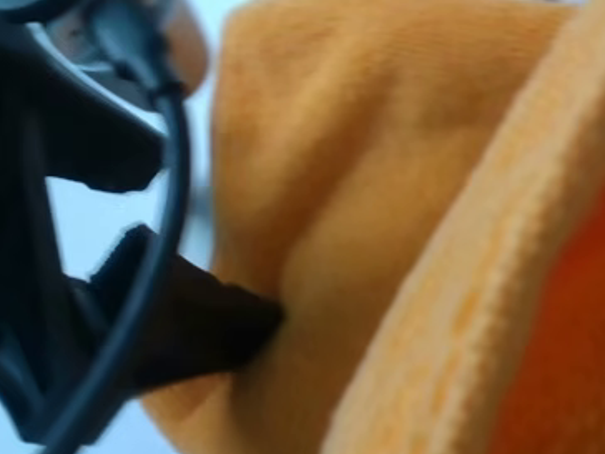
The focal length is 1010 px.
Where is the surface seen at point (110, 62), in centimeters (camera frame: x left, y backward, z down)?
(3.6, -19.9, -3.1)

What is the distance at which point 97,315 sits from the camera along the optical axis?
25.0cm

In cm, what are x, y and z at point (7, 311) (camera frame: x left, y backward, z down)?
(7.0, -24.7, 2.0)

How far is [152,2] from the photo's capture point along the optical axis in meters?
0.200

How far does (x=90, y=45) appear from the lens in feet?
0.660

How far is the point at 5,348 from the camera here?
24.4 cm

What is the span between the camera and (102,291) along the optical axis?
25.7 cm

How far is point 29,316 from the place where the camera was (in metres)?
0.242

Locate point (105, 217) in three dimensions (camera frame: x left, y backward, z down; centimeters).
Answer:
(7.5, -39.4, -0.4)

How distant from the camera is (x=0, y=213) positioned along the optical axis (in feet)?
0.832

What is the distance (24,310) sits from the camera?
0.243 meters

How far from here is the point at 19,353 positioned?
0.241m
